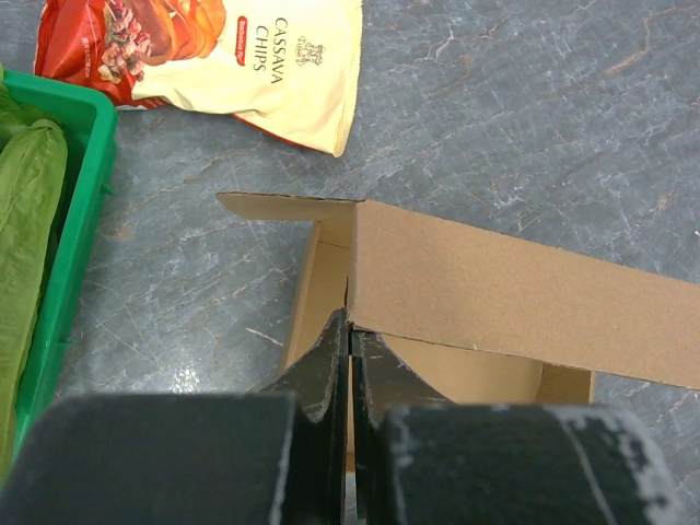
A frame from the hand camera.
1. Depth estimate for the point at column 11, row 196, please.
0.280 meters
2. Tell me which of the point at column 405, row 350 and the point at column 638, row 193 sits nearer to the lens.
The point at column 405, row 350
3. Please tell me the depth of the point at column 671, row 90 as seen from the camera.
0.527 meters
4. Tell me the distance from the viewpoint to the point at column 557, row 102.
0.484 meters
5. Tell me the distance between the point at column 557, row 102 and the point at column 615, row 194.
0.123 meters
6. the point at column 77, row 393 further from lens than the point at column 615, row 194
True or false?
False
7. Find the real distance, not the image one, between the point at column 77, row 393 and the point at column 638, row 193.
0.596 meters
